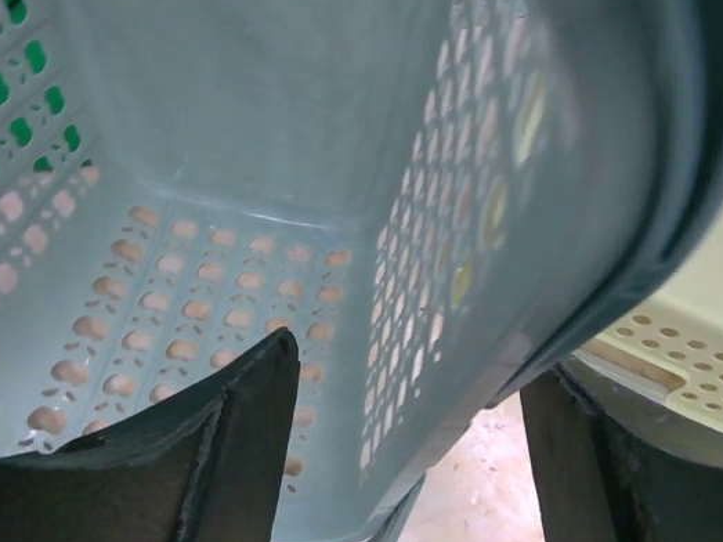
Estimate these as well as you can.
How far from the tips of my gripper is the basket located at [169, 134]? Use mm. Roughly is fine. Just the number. 207
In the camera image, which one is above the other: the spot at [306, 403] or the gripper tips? the gripper tips
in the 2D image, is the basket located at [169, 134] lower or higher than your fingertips higher
